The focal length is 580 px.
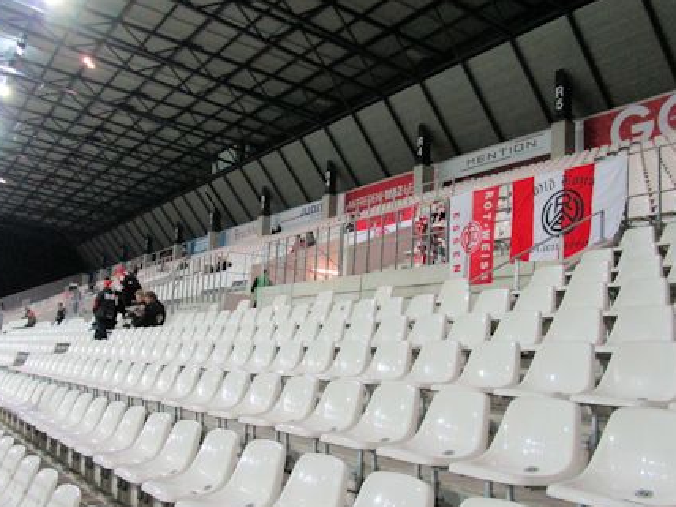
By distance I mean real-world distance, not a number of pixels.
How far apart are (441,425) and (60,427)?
3.32 m

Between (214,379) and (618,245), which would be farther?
(618,245)

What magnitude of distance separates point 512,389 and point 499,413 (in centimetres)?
53

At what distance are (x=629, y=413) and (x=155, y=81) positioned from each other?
15.3 meters

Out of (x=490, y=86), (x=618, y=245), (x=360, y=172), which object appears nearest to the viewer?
(x=618, y=245)

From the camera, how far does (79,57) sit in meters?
14.2

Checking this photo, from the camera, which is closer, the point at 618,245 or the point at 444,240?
the point at 618,245

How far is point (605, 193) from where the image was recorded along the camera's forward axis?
5176 millimetres

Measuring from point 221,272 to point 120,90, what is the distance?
29.2 feet

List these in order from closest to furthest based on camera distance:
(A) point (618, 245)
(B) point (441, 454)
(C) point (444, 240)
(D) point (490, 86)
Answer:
1. (B) point (441, 454)
2. (A) point (618, 245)
3. (C) point (444, 240)
4. (D) point (490, 86)

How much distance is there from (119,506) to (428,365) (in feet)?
6.82

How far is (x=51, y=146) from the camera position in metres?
19.8

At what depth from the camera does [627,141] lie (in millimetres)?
10774

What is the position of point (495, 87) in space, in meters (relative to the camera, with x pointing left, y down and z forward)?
(-3.49, -3.68, 13.12)

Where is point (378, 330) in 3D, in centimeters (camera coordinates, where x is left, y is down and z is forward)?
(-31, 60, 445)

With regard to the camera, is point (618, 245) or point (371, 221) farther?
point (371, 221)

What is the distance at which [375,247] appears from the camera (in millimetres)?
7496

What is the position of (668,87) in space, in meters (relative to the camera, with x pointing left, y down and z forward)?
(-6.09, -3.05, 10.95)

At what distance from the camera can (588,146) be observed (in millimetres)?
12034

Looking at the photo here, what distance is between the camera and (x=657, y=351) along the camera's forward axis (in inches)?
97.5

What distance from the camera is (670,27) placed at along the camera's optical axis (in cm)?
1057

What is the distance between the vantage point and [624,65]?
11.3m

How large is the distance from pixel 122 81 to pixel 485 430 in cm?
1547
